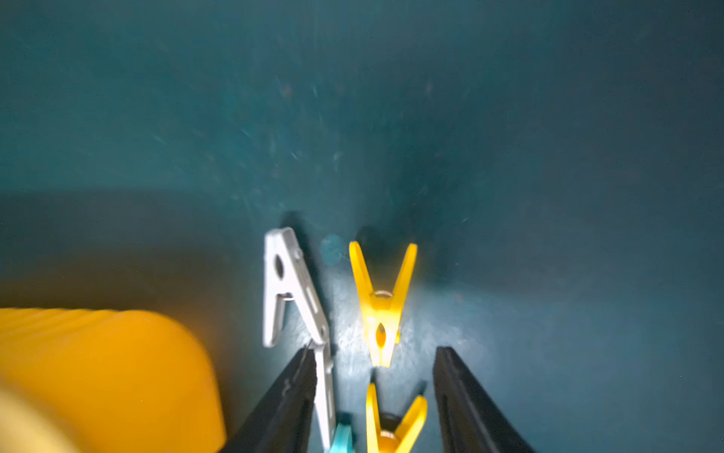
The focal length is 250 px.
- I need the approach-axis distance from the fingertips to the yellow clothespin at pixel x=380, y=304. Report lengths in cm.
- The approach-axis offset between the TCP and the yellow clothespin at pixel x=380, y=304 is 3.0 centimeters.
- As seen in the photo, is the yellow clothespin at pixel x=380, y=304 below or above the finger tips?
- The yellow clothespin at pixel x=380, y=304 appears above the finger tips in the photo.
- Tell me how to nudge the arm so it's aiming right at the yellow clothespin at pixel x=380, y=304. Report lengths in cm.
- The end effector points straight at the yellow clothespin at pixel x=380, y=304 after shifting 0.3 centimeters to the right and 0.2 centimeters up.
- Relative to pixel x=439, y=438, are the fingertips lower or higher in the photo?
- The fingertips are higher in the photo.
